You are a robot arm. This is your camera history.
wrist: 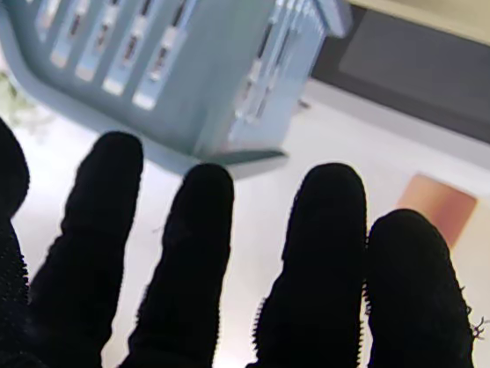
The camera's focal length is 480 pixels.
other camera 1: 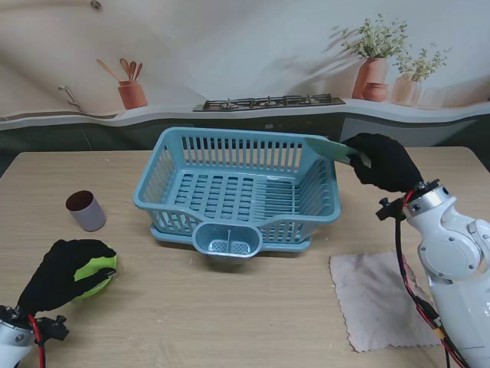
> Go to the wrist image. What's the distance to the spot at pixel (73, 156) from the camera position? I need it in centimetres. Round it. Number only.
80
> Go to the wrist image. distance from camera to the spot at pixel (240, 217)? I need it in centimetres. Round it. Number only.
69
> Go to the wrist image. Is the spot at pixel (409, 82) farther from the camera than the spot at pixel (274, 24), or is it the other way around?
spot at pixel (409, 82)
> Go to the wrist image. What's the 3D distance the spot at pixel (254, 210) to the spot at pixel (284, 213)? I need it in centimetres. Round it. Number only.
4
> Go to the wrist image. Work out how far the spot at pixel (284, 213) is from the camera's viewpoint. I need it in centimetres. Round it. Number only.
67
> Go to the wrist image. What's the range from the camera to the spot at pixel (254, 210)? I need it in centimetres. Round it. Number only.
68
